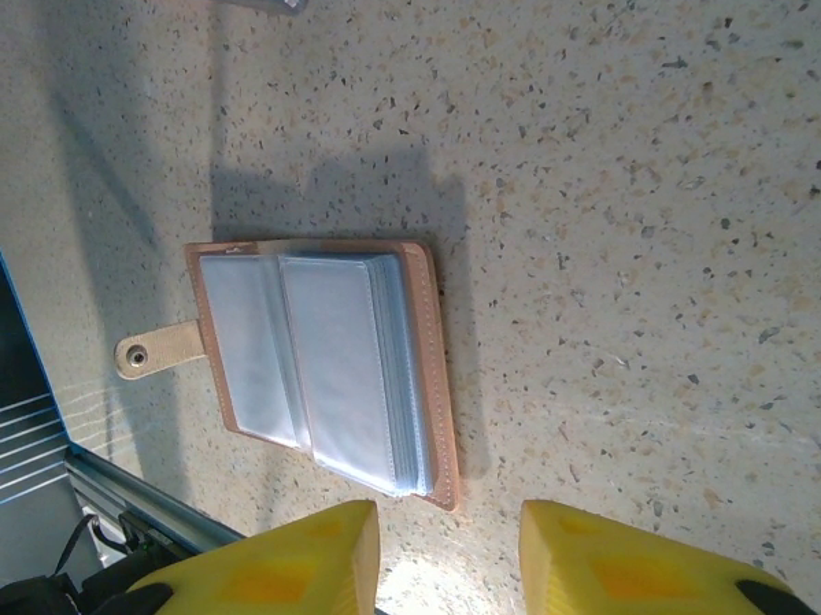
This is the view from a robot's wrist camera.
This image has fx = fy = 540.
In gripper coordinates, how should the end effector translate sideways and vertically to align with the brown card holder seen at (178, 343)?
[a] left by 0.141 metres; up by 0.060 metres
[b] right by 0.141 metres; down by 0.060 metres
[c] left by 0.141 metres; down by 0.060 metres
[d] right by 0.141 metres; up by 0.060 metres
[c] left by 0.141 metres; down by 0.060 metres
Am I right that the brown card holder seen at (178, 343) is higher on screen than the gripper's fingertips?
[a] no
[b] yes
[b] yes
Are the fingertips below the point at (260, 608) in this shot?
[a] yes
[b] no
[b] no
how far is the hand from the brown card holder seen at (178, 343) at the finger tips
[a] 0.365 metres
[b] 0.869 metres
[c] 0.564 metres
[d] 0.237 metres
[d] 0.237 metres
